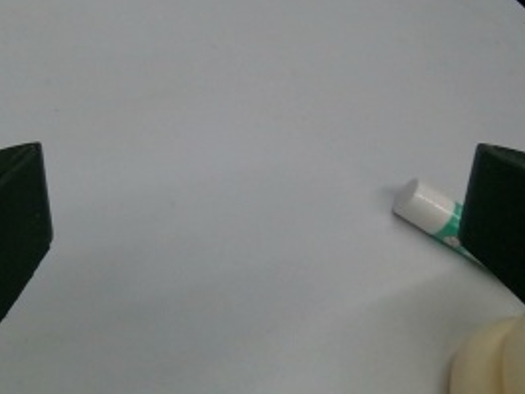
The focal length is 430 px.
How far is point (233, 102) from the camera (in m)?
0.289
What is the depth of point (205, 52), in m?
0.309
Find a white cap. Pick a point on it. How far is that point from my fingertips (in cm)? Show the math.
Where the fingertips would meet: pixel (265, 163), depth ≈ 11.2 cm
White cap: pixel (424, 205), depth ≈ 25.7 cm
Ahead = object depth - fingertip depth = 25.7 - 11.2 = 14.5 cm
Right of the fingertips ≈ 10.8 cm
Down from the fingertips ≈ 2.8 cm
Straight-line distance = √(ahead² + right² + down²) = √(14.5² + 10.8² + 2.8²) = 18.3 cm
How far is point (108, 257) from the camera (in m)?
0.202
